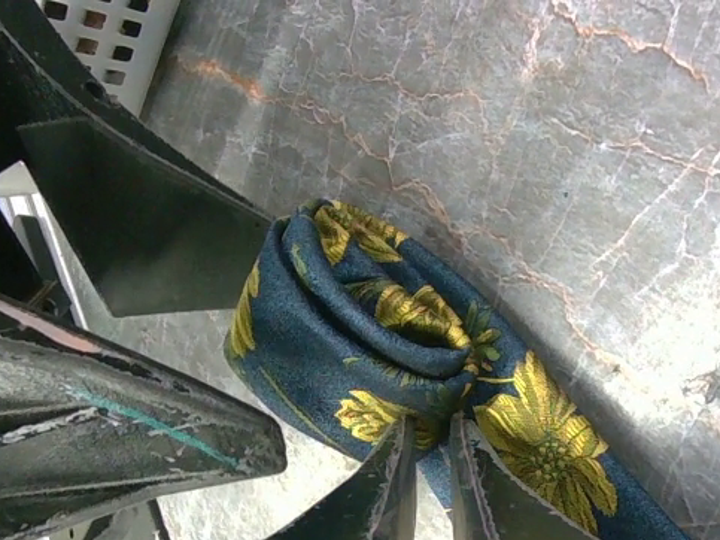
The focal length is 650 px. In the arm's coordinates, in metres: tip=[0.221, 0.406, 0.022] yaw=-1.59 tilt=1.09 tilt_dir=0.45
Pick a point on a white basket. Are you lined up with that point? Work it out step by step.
White basket: pixel (111, 30)
Where the gripper would land if lowered vertically: (432, 432)
Offset right in the image ≈ -0.144 m
Offset up in the image ≈ 0.140 m
Image right, in the arm's axes = (cos(yaw), sin(yaw)) = (cos(-1.59), sin(-1.59)) = (-0.019, -1.000)
Image up, in the arm's axes = (-sin(yaw), cos(yaw)) = (1.000, -0.019)
Move = offset right × image right + offset up × image up = -0.144 × (-0.019, -1.000) + 0.140 × (1.000, -0.019) = (0.143, 0.141) m
Target = tip + move = (0.221, 0.406) + (0.143, 0.141) = (0.364, 0.547) m
Length of the move = √(0.143² + 0.141²) = 0.201 m
Lined up (within 0.02 m)? 0.201 ≥ 0.02, so no
